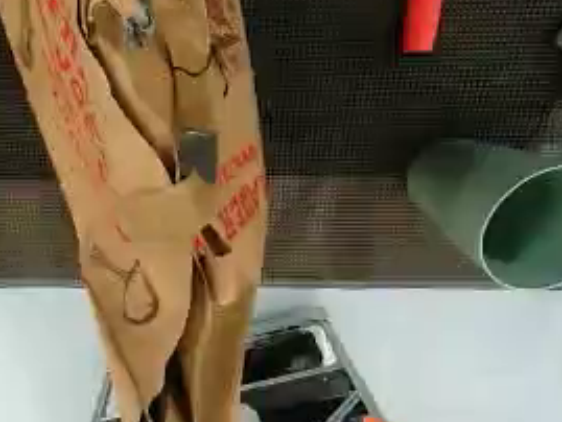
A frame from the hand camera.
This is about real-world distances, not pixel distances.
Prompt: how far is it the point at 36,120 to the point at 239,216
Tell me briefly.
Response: Close to 21.9 cm.

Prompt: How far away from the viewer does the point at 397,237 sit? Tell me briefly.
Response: The depth is 55.0 cm.

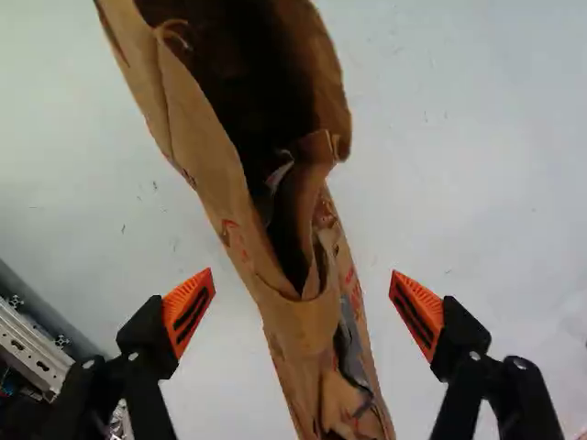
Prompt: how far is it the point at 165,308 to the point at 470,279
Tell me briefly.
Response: Close to 52.8 cm.

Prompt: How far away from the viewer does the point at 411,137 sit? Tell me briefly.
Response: The depth is 35.4 cm.

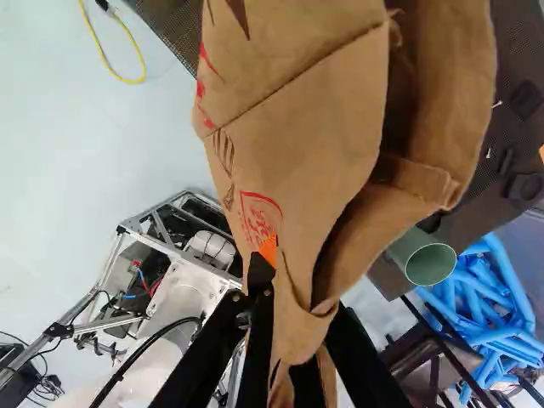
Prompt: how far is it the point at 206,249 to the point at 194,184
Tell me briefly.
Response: Close to 50.6 cm.

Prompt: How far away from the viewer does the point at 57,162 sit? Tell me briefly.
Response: The depth is 103.3 cm.

